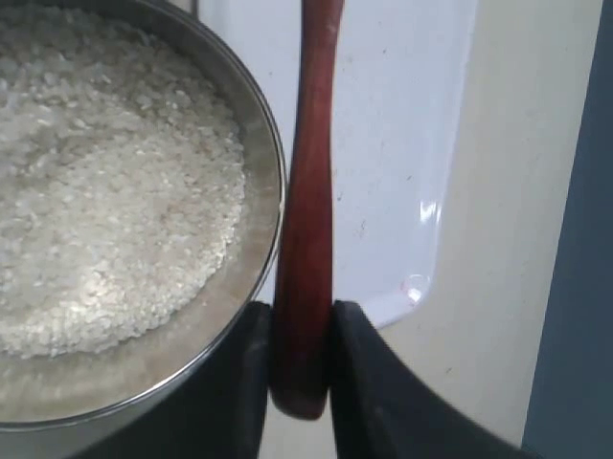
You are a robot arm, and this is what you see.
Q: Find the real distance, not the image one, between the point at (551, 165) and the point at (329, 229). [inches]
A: about 16.5 inches
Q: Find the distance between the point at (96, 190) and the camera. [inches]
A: about 6.7 inches
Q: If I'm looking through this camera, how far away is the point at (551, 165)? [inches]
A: about 18.0 inches
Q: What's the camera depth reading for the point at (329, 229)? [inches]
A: about 4.3 inches
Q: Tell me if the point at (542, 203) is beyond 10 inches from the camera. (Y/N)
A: Y
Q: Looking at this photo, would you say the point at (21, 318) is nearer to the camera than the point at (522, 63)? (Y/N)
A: Y
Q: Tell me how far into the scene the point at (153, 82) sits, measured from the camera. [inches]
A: about 6.6 inches
